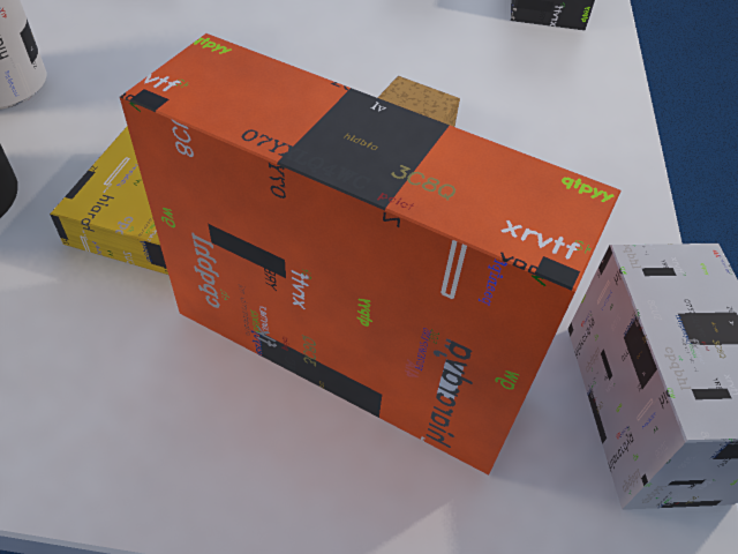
[request] How much deeper does the spot at pixel (370, 388) sit in the image than the box near (663, 372) (cm)?
[reply] Approximately 4.6cm
[request] How much deeper does the spot at pixel (453, 60) sit in the image than the spot at pixel (179, 301) (cm)?
[reply] Approximately 19.8cm
[request] Find the depth of the spot at pixel (164, 532). Report lengths in cm.
[reply] Approximately 32.4cm
[request] Need depth of the spot at pixel (450, 449) from the camera. Report lengths in cm.
[reply] Approximately 35.2cm
